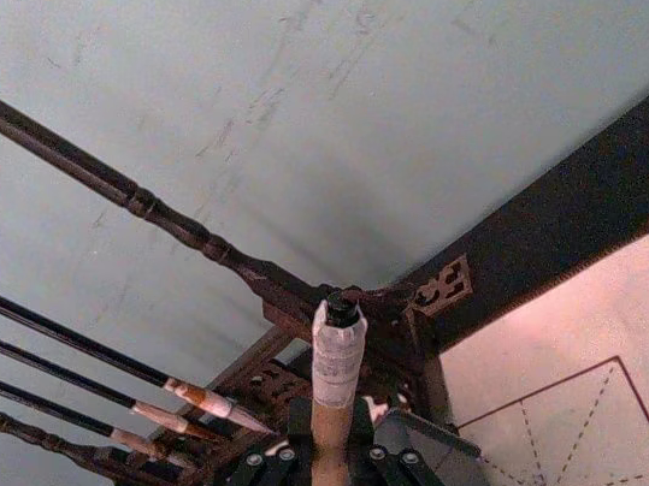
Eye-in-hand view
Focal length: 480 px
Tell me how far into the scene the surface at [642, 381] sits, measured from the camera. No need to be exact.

Somewhere near 20 centimetres.

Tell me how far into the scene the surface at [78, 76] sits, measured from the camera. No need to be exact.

Somewhere near 29 centimetres.

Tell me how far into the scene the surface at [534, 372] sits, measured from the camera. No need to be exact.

Somewhere near 24 centimetres.

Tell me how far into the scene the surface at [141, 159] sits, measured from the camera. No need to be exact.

Somewhere near 33 centimetres.

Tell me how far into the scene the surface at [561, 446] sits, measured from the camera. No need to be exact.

Somewhere near 21 centimetres.

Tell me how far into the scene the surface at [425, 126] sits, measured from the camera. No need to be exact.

Somewhere near 31 centimetres.

